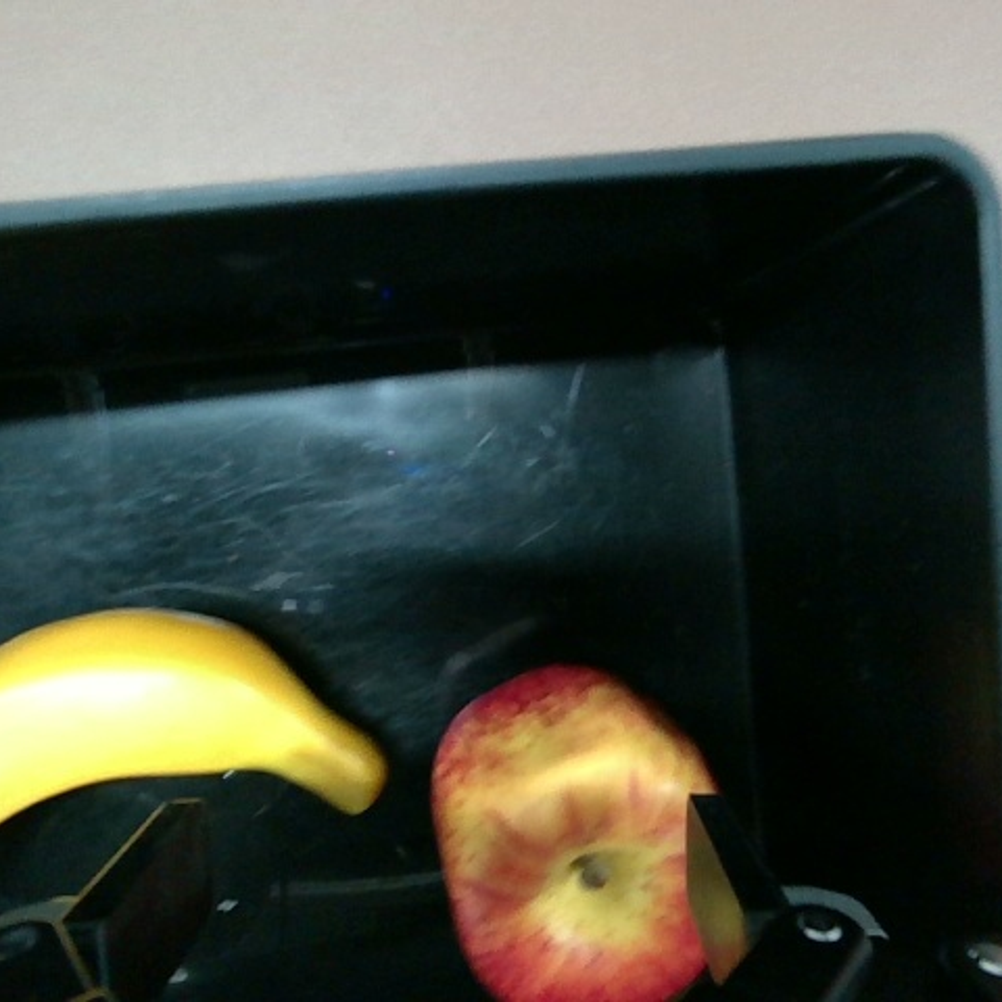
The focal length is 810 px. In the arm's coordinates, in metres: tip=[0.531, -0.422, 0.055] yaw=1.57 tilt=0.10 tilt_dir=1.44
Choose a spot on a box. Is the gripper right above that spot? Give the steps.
Box: pixel (454, 180)
Spot straight below the gripper: (450, 783)
Error right in the picture ≈ 0.002 m
Error up in the picture ≈ 0.114 m
Picture right, in the arm's axes = (cos(yaw), sin(yaw)) = (cos(1.57), sin(1.57)) = (0.001, 1.000)
Picture up, in the arm's axes = (-sin(yaw), cos(yaw)) = (-1.000, 0.001)
Move = error right · picture right + error up · picture up = 0.002 · (0.001, 1.000) + 0.114 · (-1.000, 0.001) = (-0.114, 0.002) m
Goal = tip + move = (0.531, -0.422) + (-0.114, 0.002) = (0.417, -0.420) m
Length of the move = √((-0.114)² + 0.002²) = 0.114 m
Lined up (within 0.02 m)? 0.114 ≥ 0.02, so no
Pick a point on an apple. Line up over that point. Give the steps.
Apple: pixel (570, 833)
Spot straight below the gripper: (450, 783)
Error right in the picture ≈ 0.024 m
Error up in the picture ≈ -0.005 m
Picture right, in the arm's axes = (cos(yaw), sin(yaw)) = (cos(1.57), sin(1.57)) = (0.001, 1.000)
Picture up, in the arm's axes = (-sin(yaw), cos(yaw)) = (-1.000, 0.001)
Move = error right · picture right + error up · picture up = 0.024 · (0.001, 1.000) + (-0.005) · (-1.000, 0.001) = (0.005, 0.024) m
Goal = tip + move = (0.531, -0.422) + (0.005, 0.024) = (0.536, -0.398) m
Length of the move = √(0.005² + 0.024²) = 0.025 m
Lined up before moving (within 0.02 m)? 0.025 ≥ 0.02, so no
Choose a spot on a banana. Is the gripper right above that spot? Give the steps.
Banana: pixel (57, 719)
Spot straight below the gripper: (450, 783)
Error right in the picture ≈ -0.088 m
Error up in the picture ≈ 0.015 m
Picture right, in the arm's axes = (cos(yaw), sin(yaw)) = (cos(1.57), sin(1.57)) = (0.001, 1.000)
Picture up, in the arm's axes = (-sin(yaw), cos(yaw)) = (-1.000, 0.001)
Move = error right · picture right + error up · picture up = -0.088 · (0.001, 1.000) + 0.015 · (-1.000, 0.001) = (-0.015, -0.088) m
Goal = tip + move = (0.531, -0.422) + (-0.015, -0.088) = (0.516, -0.510) m
Length of the move = √((-0.015)² + (-0.088)²) = 0.089 m
Lined up (within 0.02 m)? 0.089 ≥ 0.02, so no
